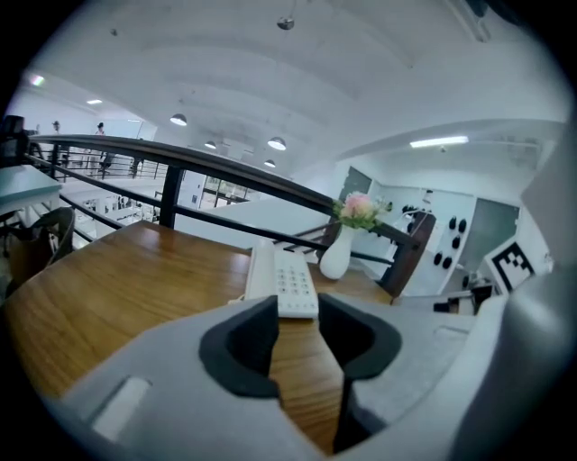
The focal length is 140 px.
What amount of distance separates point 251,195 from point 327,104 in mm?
5216

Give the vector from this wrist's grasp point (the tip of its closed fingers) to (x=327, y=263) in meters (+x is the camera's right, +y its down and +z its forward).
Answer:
(0.121, 0.072, 0.381)

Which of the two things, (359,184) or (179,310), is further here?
(359,184)

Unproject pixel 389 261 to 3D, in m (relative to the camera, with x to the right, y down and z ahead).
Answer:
(0.728, 0.242, 0.896)

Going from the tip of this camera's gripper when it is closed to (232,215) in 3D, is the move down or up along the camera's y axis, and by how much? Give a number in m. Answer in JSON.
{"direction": "up", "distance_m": 0.256}

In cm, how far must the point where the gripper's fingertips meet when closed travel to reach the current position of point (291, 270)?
24.1

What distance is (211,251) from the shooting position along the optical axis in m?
0.403

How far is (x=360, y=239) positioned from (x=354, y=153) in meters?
2.899

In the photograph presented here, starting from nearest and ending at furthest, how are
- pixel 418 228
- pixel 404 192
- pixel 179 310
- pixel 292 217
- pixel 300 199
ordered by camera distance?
pixel 179 310, pixel 300 199, pixel 418 228, pixel 292 217, pixel 404 192

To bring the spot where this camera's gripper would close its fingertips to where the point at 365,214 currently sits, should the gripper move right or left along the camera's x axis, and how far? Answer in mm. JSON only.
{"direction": "right", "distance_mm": 210}

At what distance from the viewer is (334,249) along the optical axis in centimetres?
49.5

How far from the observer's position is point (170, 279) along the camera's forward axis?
0.228 meters

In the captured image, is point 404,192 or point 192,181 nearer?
point 404,192

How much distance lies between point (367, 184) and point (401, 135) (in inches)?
101.92

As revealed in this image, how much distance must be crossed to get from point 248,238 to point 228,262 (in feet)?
5.893

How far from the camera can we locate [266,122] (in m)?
3.785

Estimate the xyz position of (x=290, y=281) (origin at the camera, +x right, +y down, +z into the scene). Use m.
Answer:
(-0.006, 0.123, 0.312)

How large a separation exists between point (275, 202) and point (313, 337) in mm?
2093

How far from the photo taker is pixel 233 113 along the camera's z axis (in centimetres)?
347.9

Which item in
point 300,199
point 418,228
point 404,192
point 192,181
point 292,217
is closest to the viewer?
point 300,199

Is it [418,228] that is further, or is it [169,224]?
[418,228]

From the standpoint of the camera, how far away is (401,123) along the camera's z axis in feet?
3.845

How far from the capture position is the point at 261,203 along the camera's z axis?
6.821ft

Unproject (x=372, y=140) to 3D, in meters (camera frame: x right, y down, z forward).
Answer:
(1.233, -1.397, 1.703)

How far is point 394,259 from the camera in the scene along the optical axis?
94.5cm

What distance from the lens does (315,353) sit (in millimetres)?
197

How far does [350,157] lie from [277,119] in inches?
111.62
